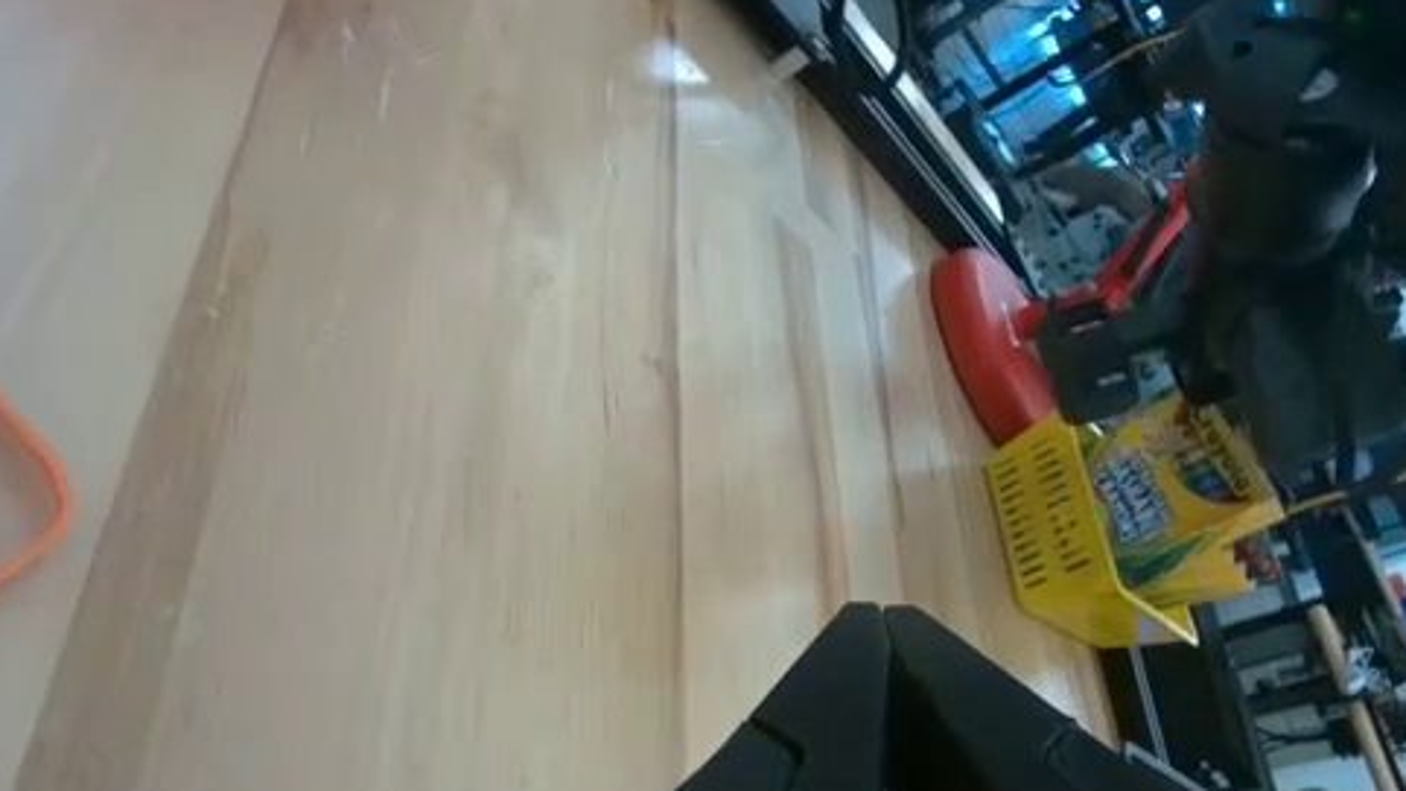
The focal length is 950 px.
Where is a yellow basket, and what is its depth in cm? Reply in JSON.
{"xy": [1057, 544], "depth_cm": 47.9}
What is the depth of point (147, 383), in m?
0.163
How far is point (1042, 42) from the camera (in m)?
4.198
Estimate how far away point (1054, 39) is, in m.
4.175
